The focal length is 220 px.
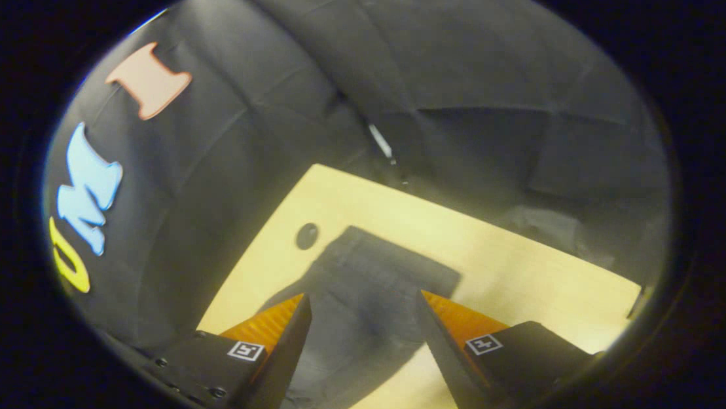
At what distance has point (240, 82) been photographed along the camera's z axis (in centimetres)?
35.0

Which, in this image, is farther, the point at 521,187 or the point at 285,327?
the point at 521,187

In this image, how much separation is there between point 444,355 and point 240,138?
550 mm

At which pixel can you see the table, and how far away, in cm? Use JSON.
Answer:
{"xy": [528, 276], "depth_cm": 17.4}

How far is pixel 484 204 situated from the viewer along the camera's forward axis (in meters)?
0.56

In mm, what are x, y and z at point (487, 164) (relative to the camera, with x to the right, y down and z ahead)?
(297, -108, 430)

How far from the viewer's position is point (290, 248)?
1.180 ft

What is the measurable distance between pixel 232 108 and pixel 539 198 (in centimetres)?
78.4

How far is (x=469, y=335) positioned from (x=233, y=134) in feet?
1.81

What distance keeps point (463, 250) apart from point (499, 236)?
5.1 cm

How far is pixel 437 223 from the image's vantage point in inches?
10.32

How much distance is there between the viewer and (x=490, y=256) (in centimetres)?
21.0

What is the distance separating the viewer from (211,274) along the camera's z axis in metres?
0.47

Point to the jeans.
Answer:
(370, 288)

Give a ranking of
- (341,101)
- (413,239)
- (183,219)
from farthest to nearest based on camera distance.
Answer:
(341,101), (183,219), (413,239)

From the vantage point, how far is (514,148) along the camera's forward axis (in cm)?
33.7

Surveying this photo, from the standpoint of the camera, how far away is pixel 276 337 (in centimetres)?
7.8

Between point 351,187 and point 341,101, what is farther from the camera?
point 341,101

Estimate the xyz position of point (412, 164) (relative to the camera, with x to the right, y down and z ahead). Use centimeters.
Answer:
(15.0, -13.7, 61.8)
